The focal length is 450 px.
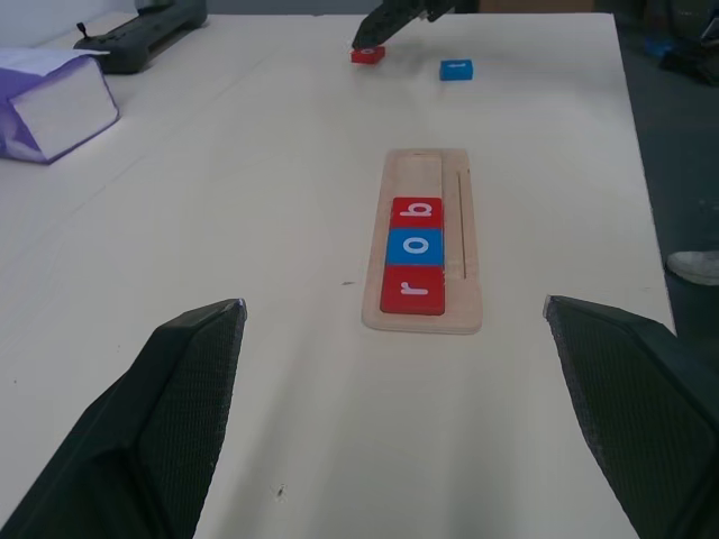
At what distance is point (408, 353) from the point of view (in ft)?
0.705

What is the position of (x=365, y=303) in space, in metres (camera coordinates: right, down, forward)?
(0.003, 0.016, 0.238)

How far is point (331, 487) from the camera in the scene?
17.3 centimetres

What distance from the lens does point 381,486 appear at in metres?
0.172

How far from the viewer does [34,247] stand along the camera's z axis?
0.307m

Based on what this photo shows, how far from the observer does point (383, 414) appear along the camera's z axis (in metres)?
0.193

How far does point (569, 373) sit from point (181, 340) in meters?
0.077

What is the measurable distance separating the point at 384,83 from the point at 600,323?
0.416 m

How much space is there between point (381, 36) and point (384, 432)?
1.307 feet

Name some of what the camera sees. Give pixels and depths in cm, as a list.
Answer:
- red tile (369,53): 46.7 cm

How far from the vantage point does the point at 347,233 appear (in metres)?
0.281

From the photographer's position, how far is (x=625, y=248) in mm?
254

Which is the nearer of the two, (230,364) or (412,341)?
(230,364)

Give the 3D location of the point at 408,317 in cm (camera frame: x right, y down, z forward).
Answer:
(2.5, 2.2, 22.9)

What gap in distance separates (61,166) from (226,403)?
40.3 centimetres

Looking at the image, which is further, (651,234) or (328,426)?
(651,234)

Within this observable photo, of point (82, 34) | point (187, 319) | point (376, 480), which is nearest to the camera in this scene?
point (187, 319)

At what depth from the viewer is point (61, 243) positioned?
1.012 feet
